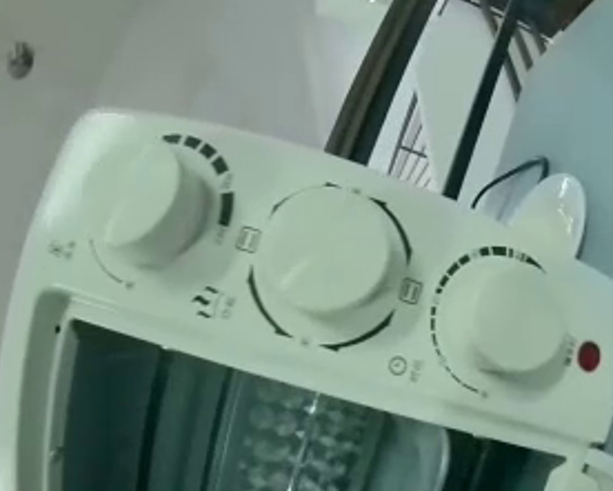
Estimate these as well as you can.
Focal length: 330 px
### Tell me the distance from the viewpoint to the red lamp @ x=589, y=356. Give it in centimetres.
Maybe 9 centimetres.

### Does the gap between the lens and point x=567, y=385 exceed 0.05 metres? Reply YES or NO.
YES

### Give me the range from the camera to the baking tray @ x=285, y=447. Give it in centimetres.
Its depth is about 32 centimetres.

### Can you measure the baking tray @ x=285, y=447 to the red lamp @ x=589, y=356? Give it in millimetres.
They're about 316 millimetres apart.

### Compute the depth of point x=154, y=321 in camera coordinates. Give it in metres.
Looks like 0.11 metres.

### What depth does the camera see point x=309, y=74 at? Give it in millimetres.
Roughly 3919 millimetres from the viewpoint.

